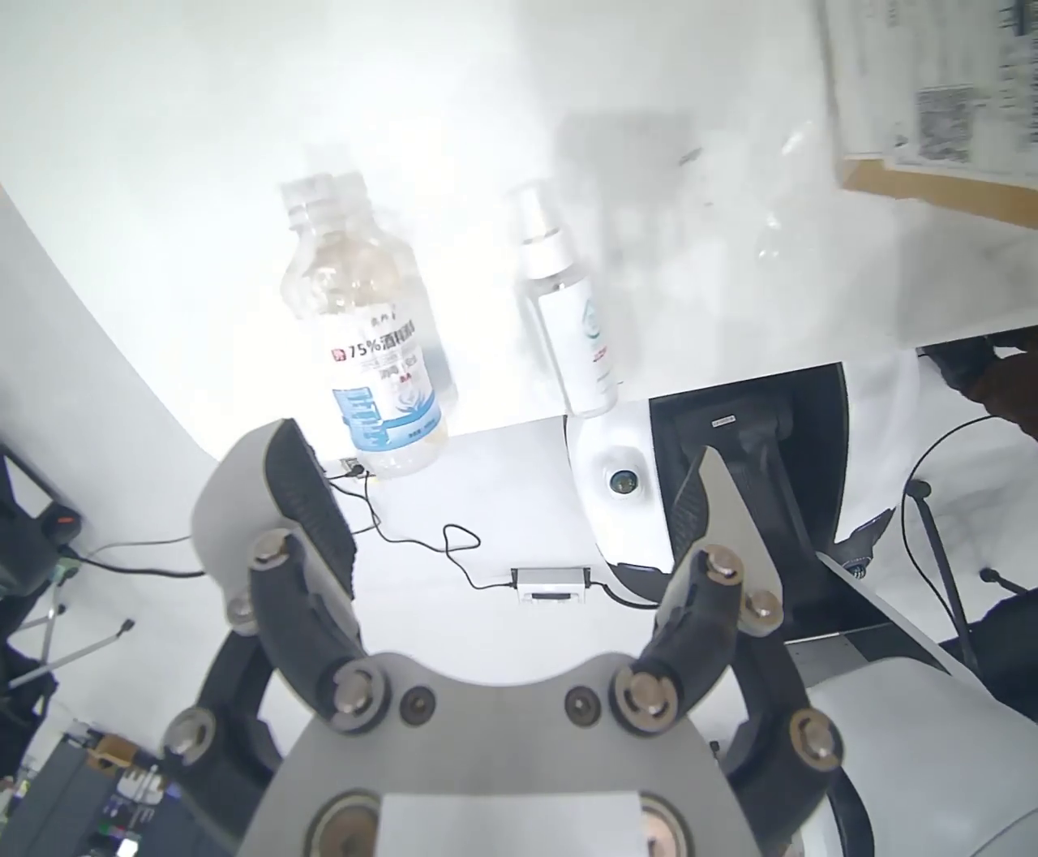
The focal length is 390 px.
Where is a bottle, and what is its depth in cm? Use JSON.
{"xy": [340, 284], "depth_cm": 21.8}
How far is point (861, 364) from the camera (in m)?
0.566
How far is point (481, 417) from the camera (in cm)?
31.6
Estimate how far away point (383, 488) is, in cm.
121.0
